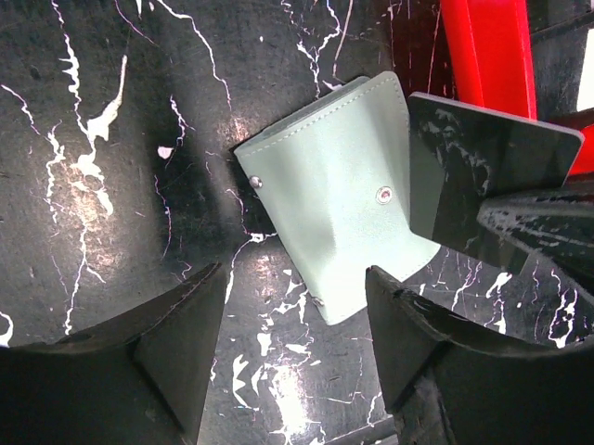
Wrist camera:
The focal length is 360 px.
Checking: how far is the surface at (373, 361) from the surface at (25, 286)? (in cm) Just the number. 18.8
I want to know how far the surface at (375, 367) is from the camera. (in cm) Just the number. 22.6
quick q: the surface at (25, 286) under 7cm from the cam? nope
